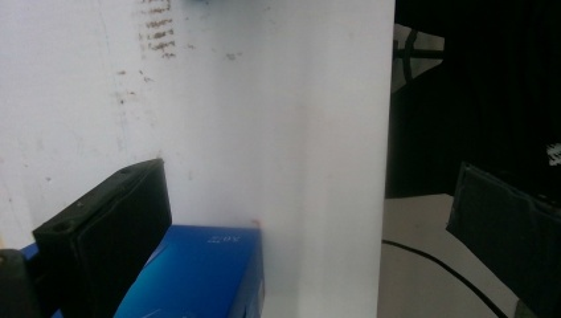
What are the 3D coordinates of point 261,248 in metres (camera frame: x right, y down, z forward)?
(-0.023, 0.106, 0.341)

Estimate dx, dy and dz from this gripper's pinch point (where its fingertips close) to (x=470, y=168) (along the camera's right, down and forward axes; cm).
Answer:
(4.5, -0.5, -3.1)

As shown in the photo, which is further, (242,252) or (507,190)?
(242,252)

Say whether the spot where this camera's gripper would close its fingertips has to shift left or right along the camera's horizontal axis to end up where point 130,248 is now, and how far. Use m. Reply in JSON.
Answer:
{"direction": "left", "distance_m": 0.048}

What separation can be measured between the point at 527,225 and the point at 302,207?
26.9cm

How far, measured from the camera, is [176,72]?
12.18 inches

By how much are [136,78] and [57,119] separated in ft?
0.382

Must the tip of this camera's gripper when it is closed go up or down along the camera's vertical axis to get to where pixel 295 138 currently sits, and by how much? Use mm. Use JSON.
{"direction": "up", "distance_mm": 30}

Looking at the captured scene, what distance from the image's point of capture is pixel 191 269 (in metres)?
0.268

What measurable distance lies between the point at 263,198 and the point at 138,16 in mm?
237

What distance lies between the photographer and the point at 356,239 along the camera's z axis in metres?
0.333

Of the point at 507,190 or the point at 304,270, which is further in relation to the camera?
the point at 304,270

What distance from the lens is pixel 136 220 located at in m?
0.076

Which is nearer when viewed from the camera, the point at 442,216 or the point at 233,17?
the point at 233,17

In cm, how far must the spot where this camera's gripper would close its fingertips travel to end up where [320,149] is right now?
20.3

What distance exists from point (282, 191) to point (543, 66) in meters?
0.318

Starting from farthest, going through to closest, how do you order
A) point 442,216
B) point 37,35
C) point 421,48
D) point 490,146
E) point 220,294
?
point 442,216 > point 421,48 > point 490,146 > point 37,35 > point 220,294

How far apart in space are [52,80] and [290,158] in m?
0.288

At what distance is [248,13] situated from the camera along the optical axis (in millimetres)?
288

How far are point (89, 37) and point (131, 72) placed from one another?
5.8 cm

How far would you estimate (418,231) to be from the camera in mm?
1068

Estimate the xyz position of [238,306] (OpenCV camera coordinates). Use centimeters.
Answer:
(-3.6, 12.5, 24.4)

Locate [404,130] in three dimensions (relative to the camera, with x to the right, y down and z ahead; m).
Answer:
(0.183, -0.043, 0.426)

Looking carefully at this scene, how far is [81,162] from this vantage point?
349 millimetres

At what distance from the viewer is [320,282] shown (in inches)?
13.87

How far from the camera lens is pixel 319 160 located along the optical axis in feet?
1.036

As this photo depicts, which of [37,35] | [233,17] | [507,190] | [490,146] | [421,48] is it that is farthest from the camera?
[421,48]
